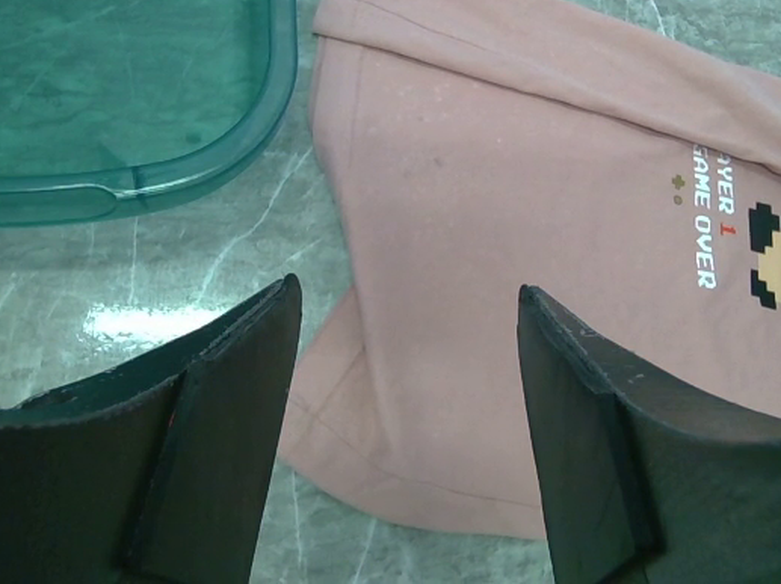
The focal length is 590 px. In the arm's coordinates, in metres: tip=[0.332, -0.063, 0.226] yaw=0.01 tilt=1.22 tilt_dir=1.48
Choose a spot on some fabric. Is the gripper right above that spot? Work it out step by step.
Fabric: at (512, 138)
Going straight down, the gripper lands at: (328, 367)
Error right in the image ~ 0.117 m
Error up in the image ~ 0.161 m
Image right, in the arm's axes = (cos(yaw), sin(yaw)) = (cos(0.01), sin(0.01)) = (1.000, 0.010)
Image up, in the arm's axes = (-sin(yaw), cos(yaw)) = (-0.010, 1.000)
Move = error right * image right + error up * image up = 0.117 * (1.000, 0.010) + 0.161 * (-0.010, 1.000) = (0.115, 0.162) m
Goal = tip + move = (0.332, -0.063) + (0.115, 0.162) = (0.447, 0.099) m
Length of the move = sqrt(0.115**2 + 0.162**2) = 0.199 m
Lined up (within 0.02 m)? 0.199 >= 0.02, so no
